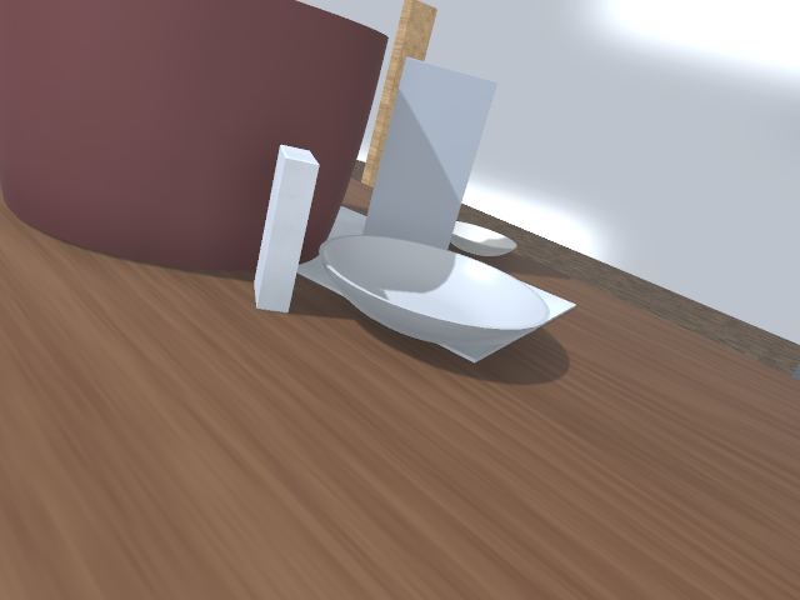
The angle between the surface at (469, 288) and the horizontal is 38 deg.
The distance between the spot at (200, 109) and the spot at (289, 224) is 3.1 inches.
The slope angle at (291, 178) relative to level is 90 deg.
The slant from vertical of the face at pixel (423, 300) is 90 deg.
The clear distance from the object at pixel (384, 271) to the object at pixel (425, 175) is 2.9 inches.
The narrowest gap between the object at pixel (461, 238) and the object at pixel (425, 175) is 0.8 inches.
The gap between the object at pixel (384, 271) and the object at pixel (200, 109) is 0.8 inches.
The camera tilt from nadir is 70 deg.
